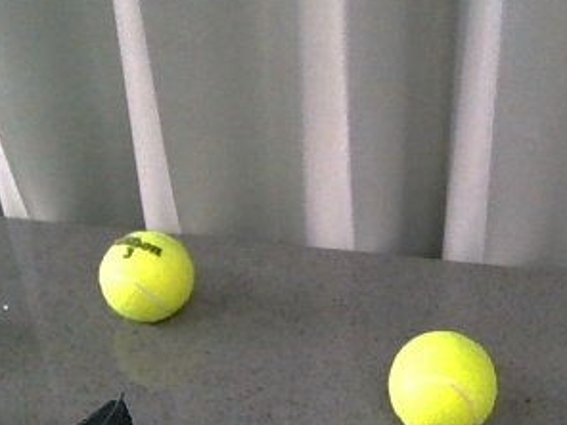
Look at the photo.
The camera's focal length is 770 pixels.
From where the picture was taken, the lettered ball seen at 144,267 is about 55.4 cm away.
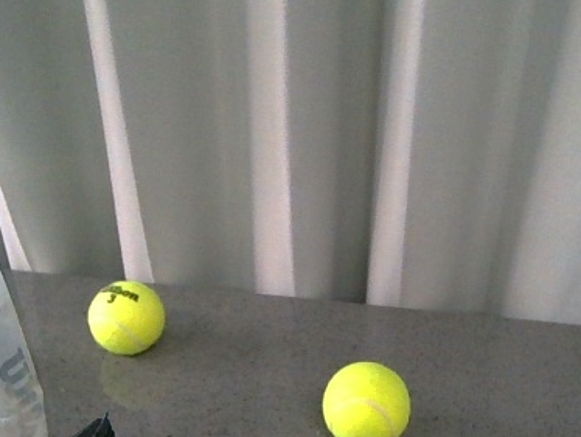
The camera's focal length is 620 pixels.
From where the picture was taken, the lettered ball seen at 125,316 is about 55.3 cm away.
